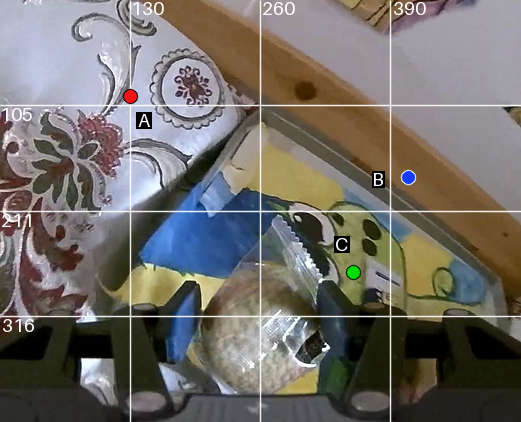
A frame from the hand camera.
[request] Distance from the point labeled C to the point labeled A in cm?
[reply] About 23.3 cm.
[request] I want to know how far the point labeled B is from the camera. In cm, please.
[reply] About 37.4 cm.
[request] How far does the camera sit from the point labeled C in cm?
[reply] About 33.0 cm.
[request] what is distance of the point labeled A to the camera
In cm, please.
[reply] About 23.6 cm.
